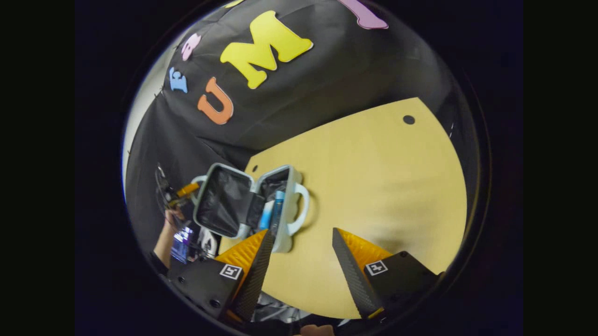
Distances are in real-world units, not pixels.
(1) Any idea how far point (198,87) is from point (221,135)? Round it. Reply in plain English.
Solution: My estimate is 33cm.
(2) Depth check: which is nearer the camera, point (216,108) or point (182,177)? Reply in plain English.
Solution: Point (216,108), it seems.
(3) What distance separates point (274,138) from point (182,177)? Round it. Reply in plain English.
Solution: Just about 70cm.
(4) Checking: how far is point (274,138) from my camera right now? Round it. Reply in plain English.
Solution: Looks like 78cm.
(5) Determine the additional camera distance of point (214,153) over point (246,114). Round it. Reply in plain English.
Solution: 12cm.
(6) I'm trying to figure out how much farther back point (221,135) is than point (198,87). Any idea? Round it. Reply in plain English.
Solution: Roughly 23cm.
(7) Distance, point (214,153) to point (246,114)? Round it. Reply in plain English.
Solution: 32cm
